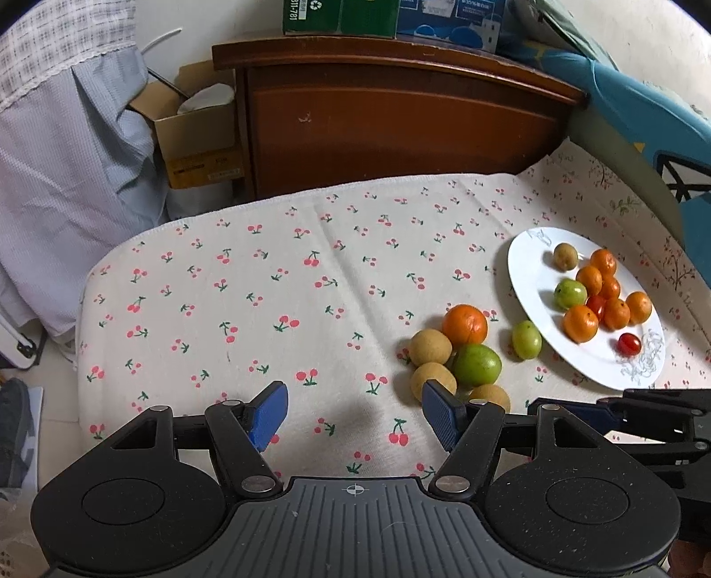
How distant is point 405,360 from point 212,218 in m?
0.225

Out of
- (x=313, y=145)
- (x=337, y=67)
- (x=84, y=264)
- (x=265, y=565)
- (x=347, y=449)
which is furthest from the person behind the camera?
(x=84, y=264)

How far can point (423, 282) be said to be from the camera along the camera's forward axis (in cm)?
27.2

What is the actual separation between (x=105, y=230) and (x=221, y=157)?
21.6 cm

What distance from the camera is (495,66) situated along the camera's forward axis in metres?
0.288

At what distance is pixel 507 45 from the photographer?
1.464 ft

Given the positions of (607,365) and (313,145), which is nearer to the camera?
(607,365)

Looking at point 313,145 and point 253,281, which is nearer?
point 253,281

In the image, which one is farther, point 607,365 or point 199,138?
point 199,138

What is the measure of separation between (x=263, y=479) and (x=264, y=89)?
35.8cm

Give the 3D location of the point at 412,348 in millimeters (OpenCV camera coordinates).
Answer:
(37, 27, 214)

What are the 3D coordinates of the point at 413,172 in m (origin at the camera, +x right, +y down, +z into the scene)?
(0.077, -0.179, 0.414)

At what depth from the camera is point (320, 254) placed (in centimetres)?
28.0

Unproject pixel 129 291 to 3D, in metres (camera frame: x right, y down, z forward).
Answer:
(-0.193, -0.013, 0.235)

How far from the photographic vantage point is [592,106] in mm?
329

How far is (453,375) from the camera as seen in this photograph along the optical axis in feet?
0.683

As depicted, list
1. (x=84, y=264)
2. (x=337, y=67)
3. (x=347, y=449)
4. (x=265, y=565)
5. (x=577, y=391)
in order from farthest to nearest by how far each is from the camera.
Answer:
(x=84, y=264), (x=337, y=67), (x=577, y=391), (x=347, y=449), (x=265, y=565)

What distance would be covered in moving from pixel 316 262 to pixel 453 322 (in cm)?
12.2

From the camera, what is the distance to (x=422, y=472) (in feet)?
0.572

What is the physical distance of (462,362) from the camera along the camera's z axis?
0.202m

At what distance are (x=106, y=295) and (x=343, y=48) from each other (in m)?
0.322

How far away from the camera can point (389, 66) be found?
290 mm

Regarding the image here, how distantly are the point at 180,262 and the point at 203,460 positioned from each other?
0.173 meters
